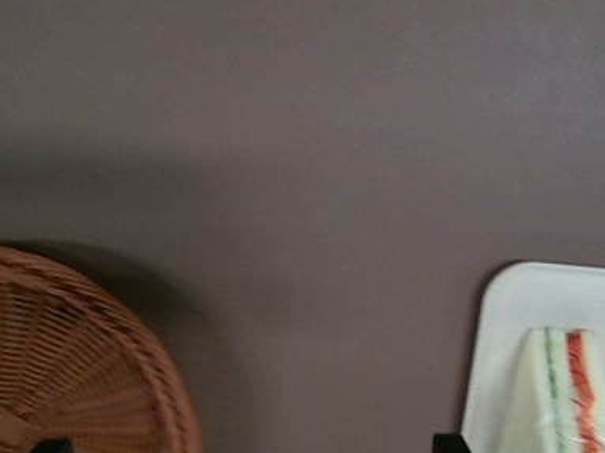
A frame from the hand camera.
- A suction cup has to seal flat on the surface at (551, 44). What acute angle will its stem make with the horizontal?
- Around 90 degrees
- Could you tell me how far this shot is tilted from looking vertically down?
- Around 11 degrees
